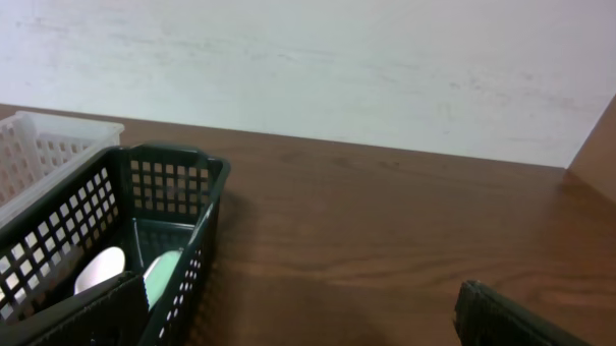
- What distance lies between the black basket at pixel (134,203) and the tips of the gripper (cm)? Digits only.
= 31.7
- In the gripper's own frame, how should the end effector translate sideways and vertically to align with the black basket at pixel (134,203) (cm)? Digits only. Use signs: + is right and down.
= -17.9, 9.8
